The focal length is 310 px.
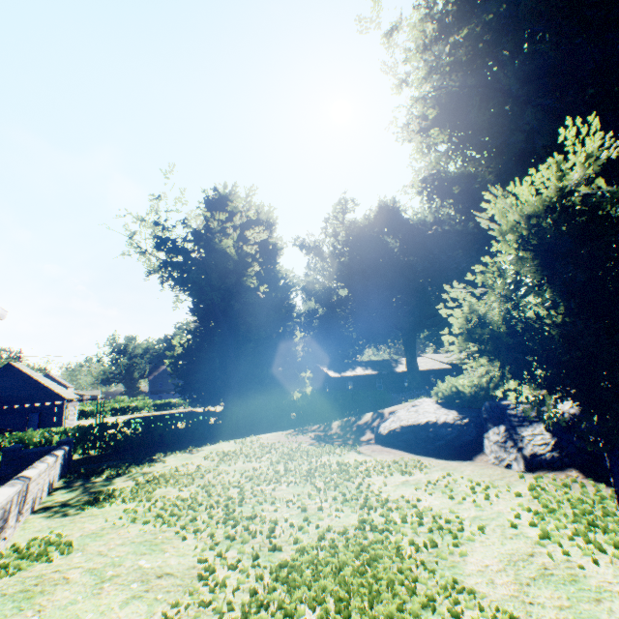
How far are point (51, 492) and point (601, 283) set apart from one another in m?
12.3

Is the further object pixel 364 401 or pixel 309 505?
pixel 364 401

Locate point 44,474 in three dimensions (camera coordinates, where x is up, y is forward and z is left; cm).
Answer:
(-406, 763, 654)

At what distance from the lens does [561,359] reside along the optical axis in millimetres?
4129

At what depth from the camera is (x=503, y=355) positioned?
13.5 ft

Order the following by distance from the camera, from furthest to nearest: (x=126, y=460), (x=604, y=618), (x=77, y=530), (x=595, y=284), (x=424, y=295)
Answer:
(x=424, y=295) → (x=126, y=460) → (x=77, y=530) → (x=595, y=284) → (x=604, y=618)

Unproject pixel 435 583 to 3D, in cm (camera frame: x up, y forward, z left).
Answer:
(-319, 361, -147)

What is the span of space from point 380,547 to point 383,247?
3530 centimetres

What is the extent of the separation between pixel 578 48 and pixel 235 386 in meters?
30.7

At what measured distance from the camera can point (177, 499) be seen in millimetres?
7016

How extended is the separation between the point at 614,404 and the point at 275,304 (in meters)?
29.3

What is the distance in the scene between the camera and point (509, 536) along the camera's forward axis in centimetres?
447

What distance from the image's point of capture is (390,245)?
3866cm

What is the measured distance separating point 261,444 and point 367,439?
14.0ft

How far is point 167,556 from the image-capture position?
15.0 ft

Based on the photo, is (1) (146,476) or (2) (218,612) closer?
(2) (218,612)

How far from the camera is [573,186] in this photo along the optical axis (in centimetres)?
400

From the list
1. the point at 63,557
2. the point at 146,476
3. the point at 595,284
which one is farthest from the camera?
the point at 146,476

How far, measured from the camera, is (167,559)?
4496 millimetres

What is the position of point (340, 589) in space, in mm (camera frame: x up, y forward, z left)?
(-3214, 3553, -361)

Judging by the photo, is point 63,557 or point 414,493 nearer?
point 63,557

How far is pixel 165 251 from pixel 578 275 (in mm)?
25343

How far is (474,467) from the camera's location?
7.64 metres
